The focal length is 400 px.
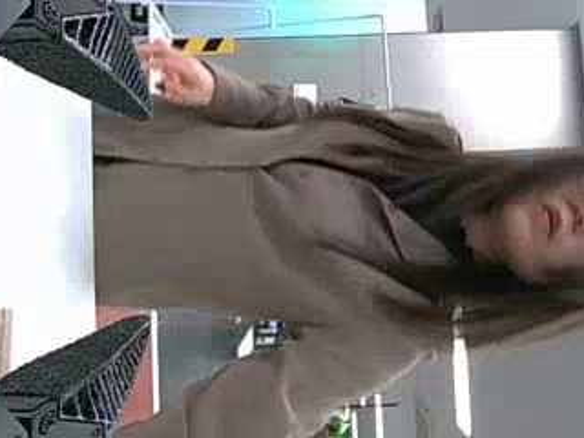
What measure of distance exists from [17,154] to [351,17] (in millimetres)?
2008

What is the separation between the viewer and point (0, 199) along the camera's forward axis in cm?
41.3

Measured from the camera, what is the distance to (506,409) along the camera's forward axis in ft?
10.048

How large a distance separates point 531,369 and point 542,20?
7.613 feet

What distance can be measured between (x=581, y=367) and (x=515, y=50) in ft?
6.038

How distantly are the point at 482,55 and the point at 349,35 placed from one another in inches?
28.89

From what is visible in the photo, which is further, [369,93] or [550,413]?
[550,413]

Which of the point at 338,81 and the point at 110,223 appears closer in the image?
the point at 110,223

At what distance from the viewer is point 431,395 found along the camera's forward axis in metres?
4.900

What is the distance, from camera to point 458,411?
3.923 meters

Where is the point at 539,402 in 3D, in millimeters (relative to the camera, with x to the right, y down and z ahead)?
(1693, 1256, 2620)

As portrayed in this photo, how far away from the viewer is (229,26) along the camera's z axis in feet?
7.014

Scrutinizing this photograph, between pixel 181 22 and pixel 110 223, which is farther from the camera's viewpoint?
pixel 181 22

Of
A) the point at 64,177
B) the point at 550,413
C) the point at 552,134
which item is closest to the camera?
the point at 64,177

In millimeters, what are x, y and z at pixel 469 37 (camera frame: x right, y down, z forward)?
(976, -997, 2112)

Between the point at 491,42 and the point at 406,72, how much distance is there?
0.508 m

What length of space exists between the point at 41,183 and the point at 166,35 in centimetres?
179.0

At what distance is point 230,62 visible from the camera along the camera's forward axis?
84.22 inches

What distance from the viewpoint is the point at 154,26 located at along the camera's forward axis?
72.35 inches

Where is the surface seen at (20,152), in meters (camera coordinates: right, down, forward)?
(-0.298, -0.074, 0.443)

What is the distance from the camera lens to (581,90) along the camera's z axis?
2064 millimetres

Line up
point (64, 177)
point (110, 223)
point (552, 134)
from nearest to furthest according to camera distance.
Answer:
point (64, 177), point (110, 223), point (552, 134)

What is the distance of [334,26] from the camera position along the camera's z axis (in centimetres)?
214.9
